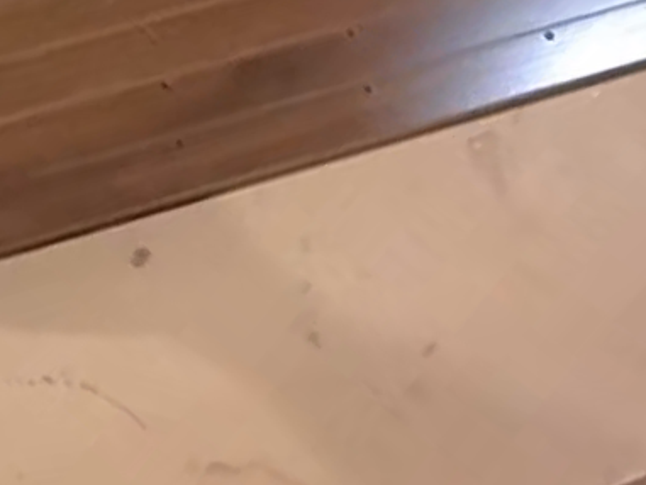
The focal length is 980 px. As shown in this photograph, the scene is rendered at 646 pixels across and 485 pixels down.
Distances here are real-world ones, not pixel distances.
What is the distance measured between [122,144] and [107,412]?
167 millimetres

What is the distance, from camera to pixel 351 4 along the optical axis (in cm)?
64.4

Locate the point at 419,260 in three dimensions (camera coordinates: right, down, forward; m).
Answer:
(0.062, 0.010, 0.650)

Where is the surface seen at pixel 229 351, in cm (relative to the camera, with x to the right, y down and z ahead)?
(-6.0, 6.7, 62.6)

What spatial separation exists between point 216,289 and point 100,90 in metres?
0.147

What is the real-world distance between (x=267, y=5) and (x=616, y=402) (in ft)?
1.120

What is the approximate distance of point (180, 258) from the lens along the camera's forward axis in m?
0.628

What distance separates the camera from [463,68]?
25.90 inches

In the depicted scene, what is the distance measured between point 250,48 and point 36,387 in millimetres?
254

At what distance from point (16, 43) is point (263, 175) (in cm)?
18.2

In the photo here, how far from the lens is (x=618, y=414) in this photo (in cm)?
64.9

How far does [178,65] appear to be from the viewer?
62.3cm

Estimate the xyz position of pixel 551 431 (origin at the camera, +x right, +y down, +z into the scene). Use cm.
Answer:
(14.3, 11.6, 64.1)

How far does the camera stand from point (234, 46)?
62.9cm

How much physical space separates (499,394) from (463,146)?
162 mm

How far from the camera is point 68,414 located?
61.7cm

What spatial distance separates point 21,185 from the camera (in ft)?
2.000

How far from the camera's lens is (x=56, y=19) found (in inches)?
24.36
